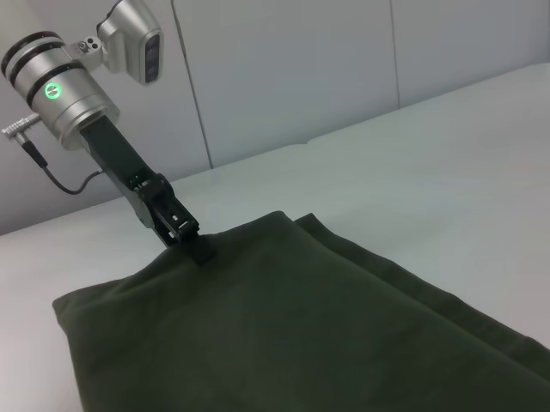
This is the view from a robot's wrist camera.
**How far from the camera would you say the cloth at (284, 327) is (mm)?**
381mm.

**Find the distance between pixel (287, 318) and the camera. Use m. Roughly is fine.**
0.39m.

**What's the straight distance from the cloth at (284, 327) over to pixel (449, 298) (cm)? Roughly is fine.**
12cm.

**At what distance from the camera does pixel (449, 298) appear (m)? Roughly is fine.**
0.38m.

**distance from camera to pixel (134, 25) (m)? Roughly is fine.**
0.46m.

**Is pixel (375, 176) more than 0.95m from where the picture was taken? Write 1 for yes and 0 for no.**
0

